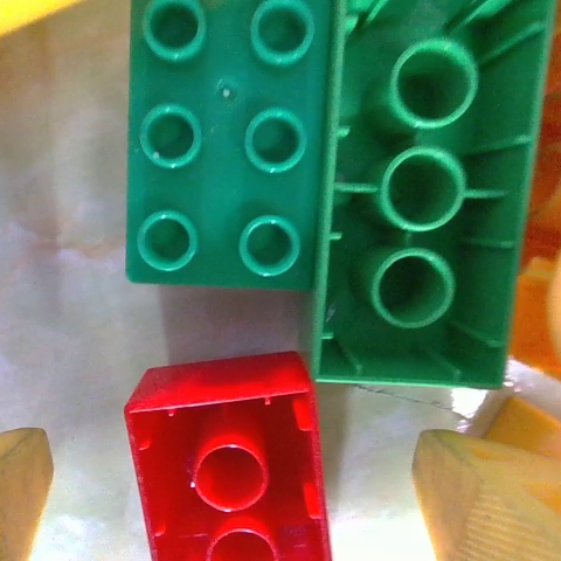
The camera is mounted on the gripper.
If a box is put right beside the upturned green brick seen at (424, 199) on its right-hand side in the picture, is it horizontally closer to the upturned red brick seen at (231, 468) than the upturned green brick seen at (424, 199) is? no
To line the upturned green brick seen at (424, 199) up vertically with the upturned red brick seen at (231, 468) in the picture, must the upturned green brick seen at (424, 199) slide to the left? yes
